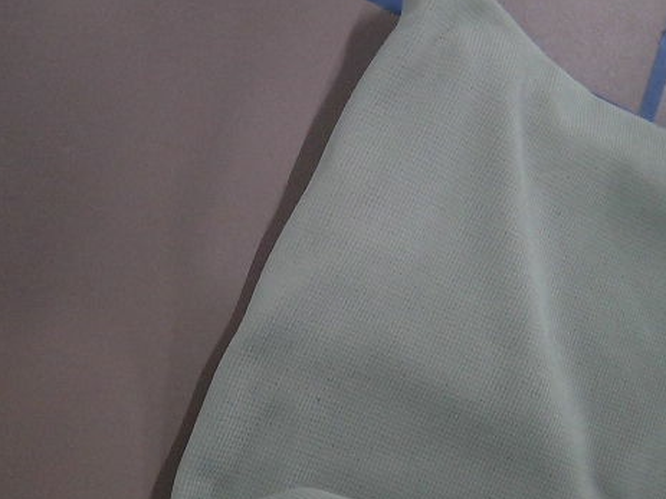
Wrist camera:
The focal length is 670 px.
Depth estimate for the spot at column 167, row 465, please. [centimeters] 28.5 cm
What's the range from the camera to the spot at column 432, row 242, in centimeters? 32.7 cm
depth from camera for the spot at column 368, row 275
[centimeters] 31.6 cm
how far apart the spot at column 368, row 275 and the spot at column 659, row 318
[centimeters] 15.3 cm
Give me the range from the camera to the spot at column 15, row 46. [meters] 0.301 m
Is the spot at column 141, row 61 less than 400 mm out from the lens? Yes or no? yes
